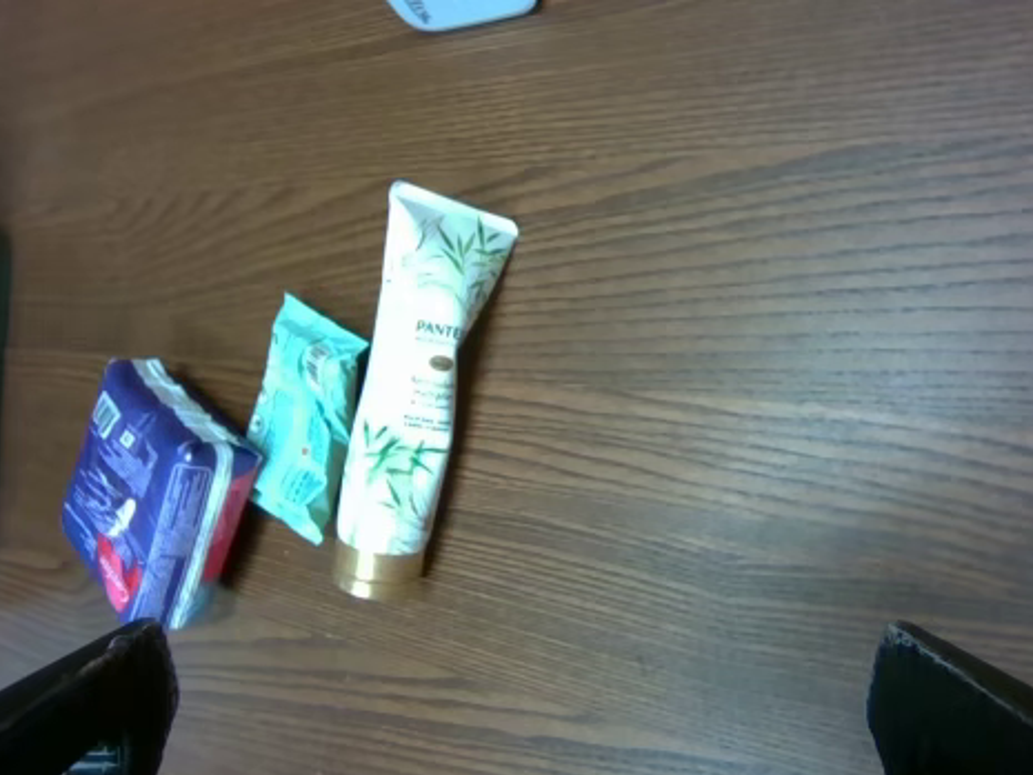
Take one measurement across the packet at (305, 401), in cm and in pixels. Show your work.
Real size: about 12.4 cm
Edge pixels: (279, 519), (324, 317)
Size in the image = sqrt((324 - 279)^2 + (519 - 317)^2) = 207 px
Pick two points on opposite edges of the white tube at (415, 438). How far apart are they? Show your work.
Real size: about 20.7 cm
Edge pixels: (389, 595), (455, 203)
Size in the image = sqrt((455 - 389)^2 + (595 - 203)^2) = 398 px
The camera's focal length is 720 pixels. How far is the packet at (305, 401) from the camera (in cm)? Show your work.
Distance = focal length * real size / size in the image = 720 * 12.4 / 207 = 43.1 cm
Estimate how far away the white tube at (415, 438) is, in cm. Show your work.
Distance = focal length * real size / size in the image = 720 * 20.7 / 398 = 37.4 cm
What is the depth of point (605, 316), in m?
0.374
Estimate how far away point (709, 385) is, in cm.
34.7
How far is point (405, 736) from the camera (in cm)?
40.7
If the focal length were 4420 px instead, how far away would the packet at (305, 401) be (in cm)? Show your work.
Distance = focal length * real size / size in the image = 4420 * 12.4 / 207 = 264.8 cm
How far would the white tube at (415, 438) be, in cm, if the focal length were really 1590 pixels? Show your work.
Distance = focal length * real size / size in the image = 1590 * 20.7 / 398 = 82.7 cm
